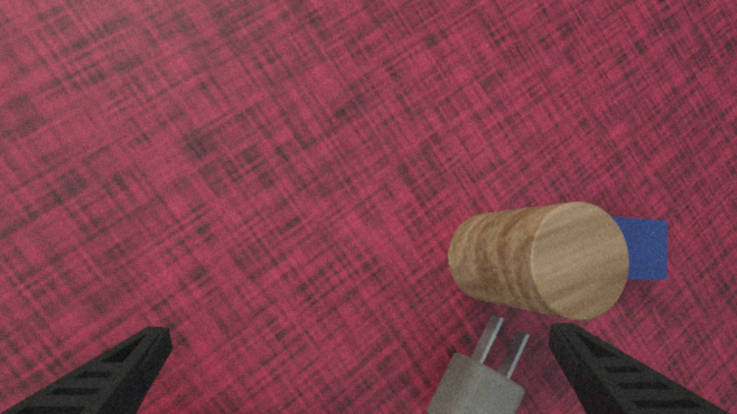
Of the two, the cylinder @ (542, 259) and pixel (311, 296), the farther is pixel (311, 296).
The plug @ (479, 392) sits 16.0 cm from the camera.
The z-distance from the camera to pixel (421, 164) is 18.6 cm.
Straight-line distance, pixel (292, 87) to the cylinder @ (542, 259): 10.5 cm.
Along the camera's viewing axis, pixel (292, 87) is 17.4 cm out.
Pixel (115, 5) is at a depth of 15.8 cm.
From where the picture was taken, pixel (167, 382) is about 15.4 cm away.
